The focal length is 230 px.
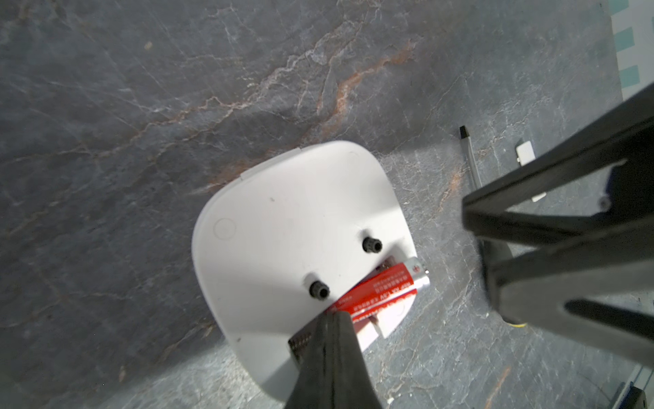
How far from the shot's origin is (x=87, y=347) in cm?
9.1

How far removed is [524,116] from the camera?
0.773ft

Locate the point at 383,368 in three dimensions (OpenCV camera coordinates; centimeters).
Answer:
(3.5, 10.4, 14.9)

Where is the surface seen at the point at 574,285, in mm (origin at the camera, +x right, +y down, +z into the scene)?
(69, 23, 64)

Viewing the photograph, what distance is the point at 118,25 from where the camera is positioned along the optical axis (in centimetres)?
10.0

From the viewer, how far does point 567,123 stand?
0.277 m

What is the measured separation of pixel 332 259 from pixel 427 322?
11.7cm

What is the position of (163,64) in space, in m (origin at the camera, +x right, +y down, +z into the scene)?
(-0.077, -0.058, 0.106)

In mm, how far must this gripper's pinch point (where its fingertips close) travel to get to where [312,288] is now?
19

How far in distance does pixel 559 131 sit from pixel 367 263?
0.317m

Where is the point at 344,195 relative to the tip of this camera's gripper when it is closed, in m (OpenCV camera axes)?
(0.006, -0.052, 0.005)

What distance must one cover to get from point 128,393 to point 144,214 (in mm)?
70

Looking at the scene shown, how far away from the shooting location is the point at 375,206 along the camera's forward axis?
107 mm

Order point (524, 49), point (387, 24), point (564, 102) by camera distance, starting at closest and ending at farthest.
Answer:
point (387, 24)
point (524, 49)
point (564, 102)

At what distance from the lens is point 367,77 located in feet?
0.506

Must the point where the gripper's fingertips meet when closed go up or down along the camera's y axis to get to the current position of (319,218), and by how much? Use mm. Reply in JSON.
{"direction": "up", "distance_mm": 43}

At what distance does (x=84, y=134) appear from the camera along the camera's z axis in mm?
93

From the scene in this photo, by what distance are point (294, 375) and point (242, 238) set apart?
2.17 inches

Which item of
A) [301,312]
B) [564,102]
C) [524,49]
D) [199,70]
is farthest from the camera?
[564,102]

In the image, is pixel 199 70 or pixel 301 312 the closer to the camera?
pixel 301 312

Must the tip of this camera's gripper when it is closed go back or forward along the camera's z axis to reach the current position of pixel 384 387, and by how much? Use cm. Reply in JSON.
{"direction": "forward", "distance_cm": 5.4}

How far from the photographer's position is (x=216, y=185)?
0.371 feet

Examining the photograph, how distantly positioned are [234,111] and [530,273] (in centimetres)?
13.6

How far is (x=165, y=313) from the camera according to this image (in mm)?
102

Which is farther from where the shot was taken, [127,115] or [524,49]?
[524,49]

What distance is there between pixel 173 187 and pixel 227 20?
8.5 cm
